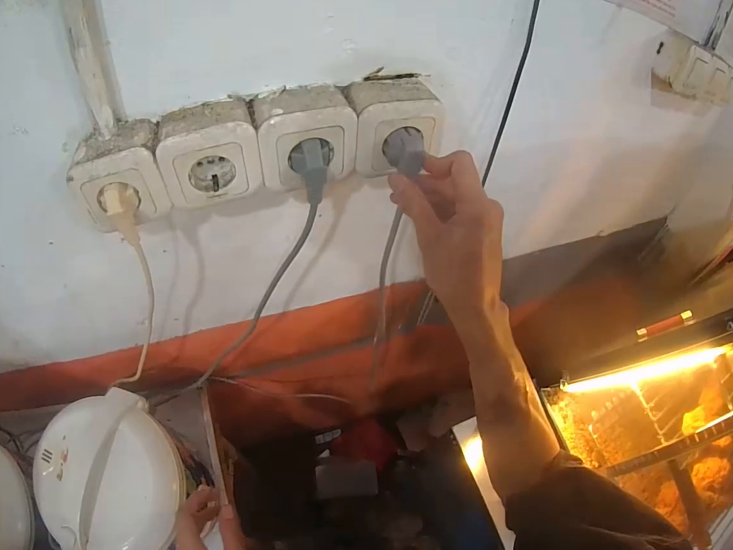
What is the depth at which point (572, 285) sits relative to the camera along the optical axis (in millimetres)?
926

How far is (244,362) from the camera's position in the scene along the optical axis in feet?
2.309

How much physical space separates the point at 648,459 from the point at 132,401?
83.1cm

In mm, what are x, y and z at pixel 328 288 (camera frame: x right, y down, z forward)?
(-57, 19, 583)

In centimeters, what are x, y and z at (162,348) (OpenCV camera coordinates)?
(-33.1, 12.0, 57.4)

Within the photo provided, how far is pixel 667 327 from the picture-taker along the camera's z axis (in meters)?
0.412

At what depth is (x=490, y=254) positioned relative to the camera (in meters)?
0.302

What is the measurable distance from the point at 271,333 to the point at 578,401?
534 mm

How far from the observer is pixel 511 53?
332mm

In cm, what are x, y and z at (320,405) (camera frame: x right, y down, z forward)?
(-13.4, 38.6, 111.6)

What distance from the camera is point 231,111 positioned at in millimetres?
275

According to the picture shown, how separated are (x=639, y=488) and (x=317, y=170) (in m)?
0.648

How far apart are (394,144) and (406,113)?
29 millimetres

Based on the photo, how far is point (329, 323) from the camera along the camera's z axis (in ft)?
2.211

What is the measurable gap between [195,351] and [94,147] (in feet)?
1.404

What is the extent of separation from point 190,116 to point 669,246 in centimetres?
108.9

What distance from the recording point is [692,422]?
1.131 feet

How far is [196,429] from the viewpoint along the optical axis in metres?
0.650
